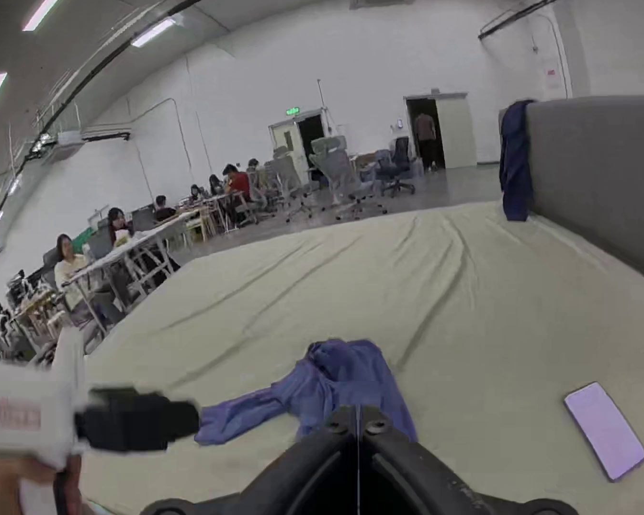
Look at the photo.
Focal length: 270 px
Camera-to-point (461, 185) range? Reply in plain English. The camera is 4.31 m from point (461, 185).
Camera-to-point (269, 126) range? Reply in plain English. The camera is 6.74 m from point (269, 126).
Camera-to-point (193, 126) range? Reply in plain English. The camera is 6.92 m from point (193, 126).
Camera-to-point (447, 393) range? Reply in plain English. The camera is 0.36 m from point (447, 393).
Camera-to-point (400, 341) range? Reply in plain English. The camera is 0.51 m from point (400, 341).
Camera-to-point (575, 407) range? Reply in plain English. The camera is 0.23 m from point (575, 407).
